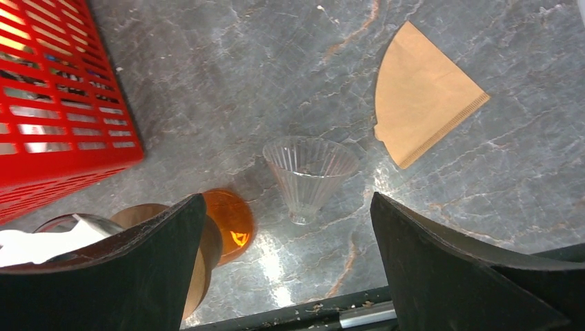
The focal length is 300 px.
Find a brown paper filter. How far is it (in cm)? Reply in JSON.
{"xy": [429, 96], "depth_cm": 31.5}
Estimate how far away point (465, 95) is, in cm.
30.9
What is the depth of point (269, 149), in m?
0.321
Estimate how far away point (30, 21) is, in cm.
26.6
